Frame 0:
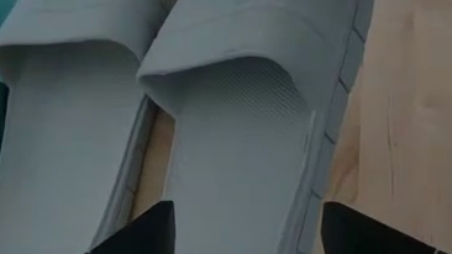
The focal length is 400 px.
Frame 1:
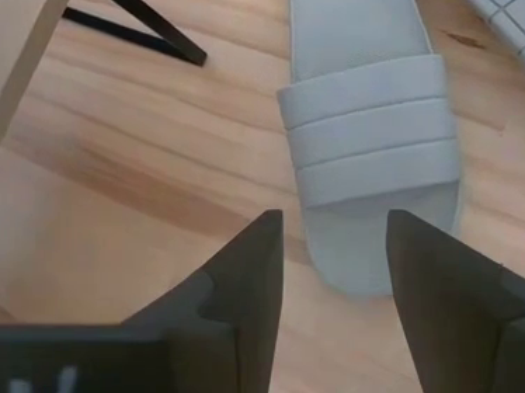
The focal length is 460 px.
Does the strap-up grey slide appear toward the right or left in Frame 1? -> Right
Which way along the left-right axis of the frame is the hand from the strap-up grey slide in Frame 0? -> Right
